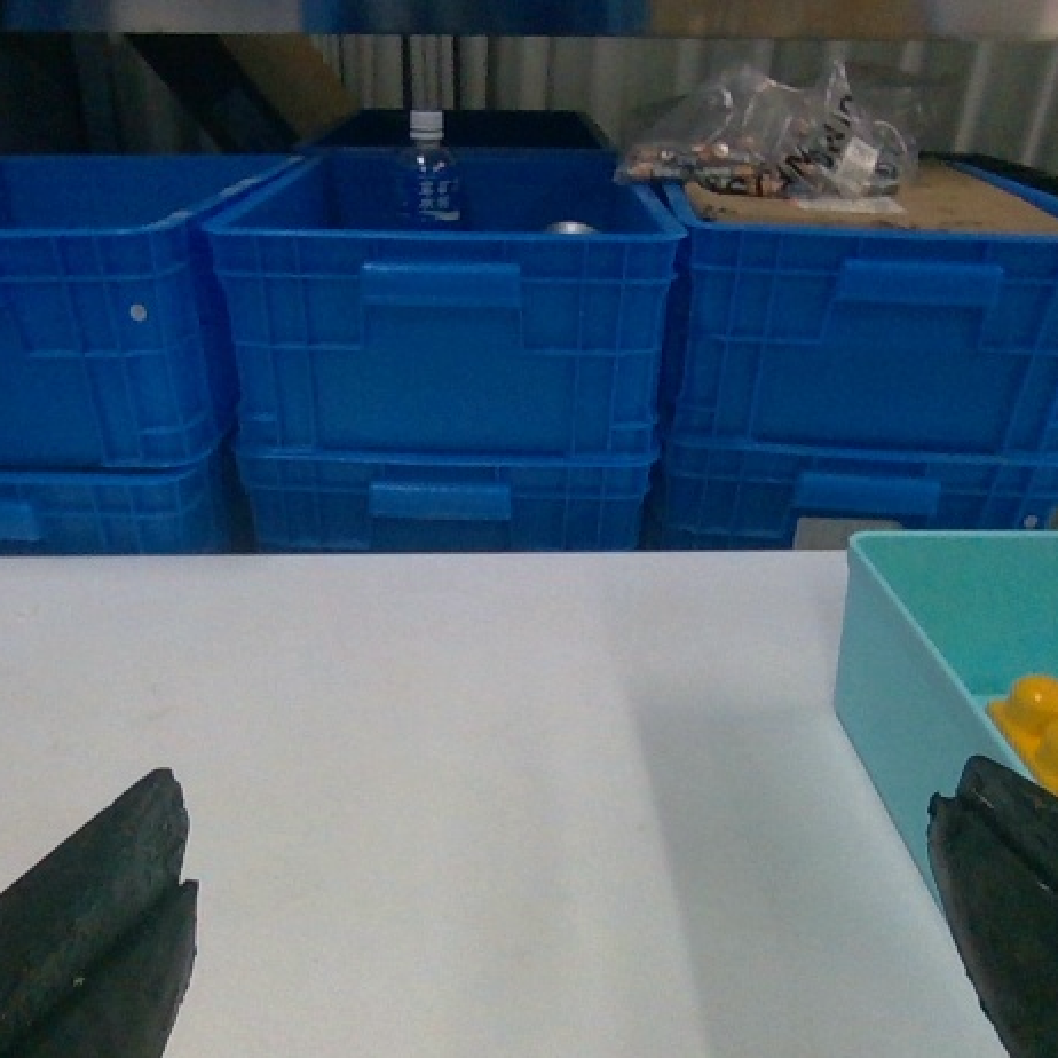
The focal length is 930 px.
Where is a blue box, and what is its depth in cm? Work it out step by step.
Position in the image: (498, 333)
Edge pixels: (229, 302), (662, 306)
Size in the image = sqrt((662 - 229)**2 + (306 - 302)**2) = 433 px
Actual size ~ 28.9 cm
Distance from the camera = focal length * actual size / size in the image = 930 * 28.9 / 433 = 62.1 cm
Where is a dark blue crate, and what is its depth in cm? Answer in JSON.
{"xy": [818, 337], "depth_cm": 65.6}
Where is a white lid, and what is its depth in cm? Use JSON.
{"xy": [427, 124], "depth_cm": 86.0}
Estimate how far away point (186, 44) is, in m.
1.290
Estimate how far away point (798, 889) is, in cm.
39.7
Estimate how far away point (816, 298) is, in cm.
64.2
